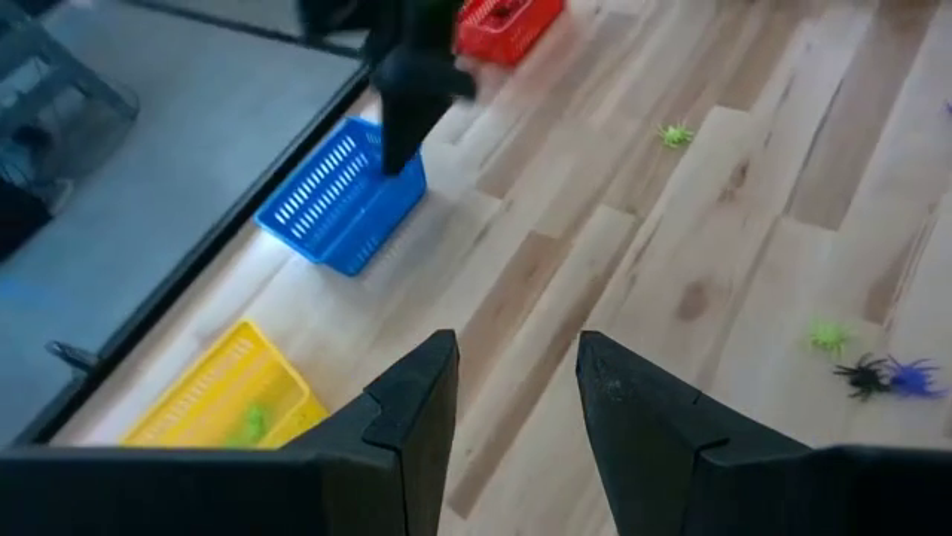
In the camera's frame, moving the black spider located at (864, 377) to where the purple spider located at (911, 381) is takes 2.2 cm right, 0.1 cm down and 0.8 cm back.
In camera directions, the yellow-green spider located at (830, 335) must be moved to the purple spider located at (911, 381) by 3.1 cm right, 2.6 cm down and 2.6 cm back.
